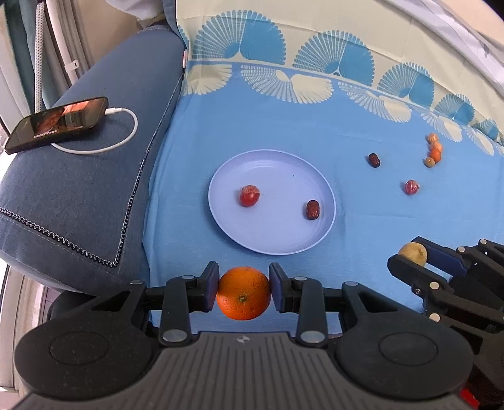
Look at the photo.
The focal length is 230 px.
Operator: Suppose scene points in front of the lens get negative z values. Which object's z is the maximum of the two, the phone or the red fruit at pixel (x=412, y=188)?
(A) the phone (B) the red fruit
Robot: (A)
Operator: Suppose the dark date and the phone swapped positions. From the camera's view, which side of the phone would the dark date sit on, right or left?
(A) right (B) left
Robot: (B)
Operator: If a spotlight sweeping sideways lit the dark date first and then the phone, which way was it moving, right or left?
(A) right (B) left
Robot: (B)
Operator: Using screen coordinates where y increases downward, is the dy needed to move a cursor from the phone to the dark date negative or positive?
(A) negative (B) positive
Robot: (B)
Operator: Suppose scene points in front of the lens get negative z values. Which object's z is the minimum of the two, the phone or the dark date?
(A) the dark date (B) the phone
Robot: (A)
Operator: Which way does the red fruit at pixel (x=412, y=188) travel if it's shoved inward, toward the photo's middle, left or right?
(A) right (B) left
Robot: (B)
